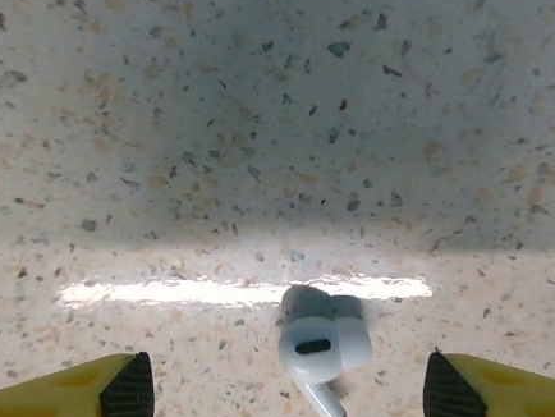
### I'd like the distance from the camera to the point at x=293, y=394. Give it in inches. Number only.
5.3

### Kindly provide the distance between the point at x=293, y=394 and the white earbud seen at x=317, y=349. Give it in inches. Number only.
1.0

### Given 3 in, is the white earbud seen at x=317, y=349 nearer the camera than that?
No

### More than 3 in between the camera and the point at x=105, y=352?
Yes

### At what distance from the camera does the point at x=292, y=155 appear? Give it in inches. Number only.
4.4

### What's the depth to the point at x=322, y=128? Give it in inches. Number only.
4.3

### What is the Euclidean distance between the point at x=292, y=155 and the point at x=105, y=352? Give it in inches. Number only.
2.9

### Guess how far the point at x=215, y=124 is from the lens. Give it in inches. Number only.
4.3

